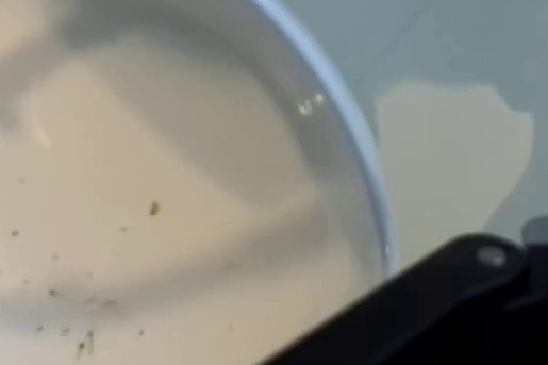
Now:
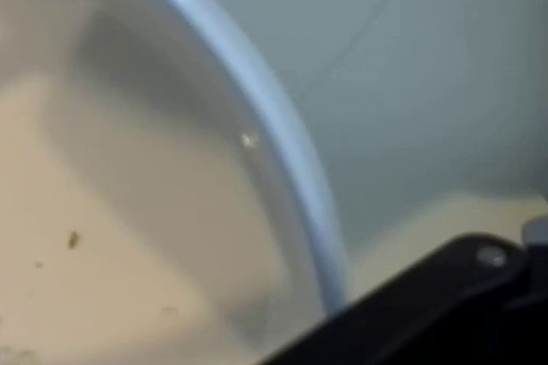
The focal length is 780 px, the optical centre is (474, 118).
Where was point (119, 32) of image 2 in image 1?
[200, 33]
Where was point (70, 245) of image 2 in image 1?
[151, 212]
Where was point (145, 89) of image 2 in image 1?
[220, 81]
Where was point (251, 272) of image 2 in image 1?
[306, 234]
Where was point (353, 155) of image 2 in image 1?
[392, 138]
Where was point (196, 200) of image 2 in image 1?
[261, 174]
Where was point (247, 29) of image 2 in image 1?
[306, 32]
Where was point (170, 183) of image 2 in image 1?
[239, 160]
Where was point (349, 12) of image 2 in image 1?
[392, 19]
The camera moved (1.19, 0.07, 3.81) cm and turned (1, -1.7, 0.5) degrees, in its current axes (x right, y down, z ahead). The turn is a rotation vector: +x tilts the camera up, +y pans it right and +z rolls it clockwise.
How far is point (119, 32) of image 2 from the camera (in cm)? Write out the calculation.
Match in image 1: (200, 33)
Lens distortion: small
Corrected for the turn = (200, 33) rotated by (-1, 1.7, -0.5) degrees = (226, 50)
Disparity in x = 226 - 119 = 107 px
Pixels from centre = 226 - 474 = -248 px
Depth = (focal length × move right - pixels from centre × move ahead) / disparity = (780 × 1.19 - (-248) × 3.81) / 107 = (928.2 - (-944.88)) / 107 = 1873.08 / 107 = 17.5 cm
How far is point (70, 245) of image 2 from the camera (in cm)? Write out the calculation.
Match in image 1: (151, 212)
Lens distortion: small
Corrected for the turn = (151, 212) rotated by (-1, 1.7, -0.5) degrees = (178, 227)
Disparity in x = 178 - 70 = 108 px
Pixels from centre = 178 - 474 = -296 px
Depth = (focal length × move right - pixels from centre × move ahead) / disparity = (780 × 1.19 - (-296) × 3.81) / 108 = (928.2 - (-1127.76)) / 108 = 2055.96 / 108 = 19.0 cm
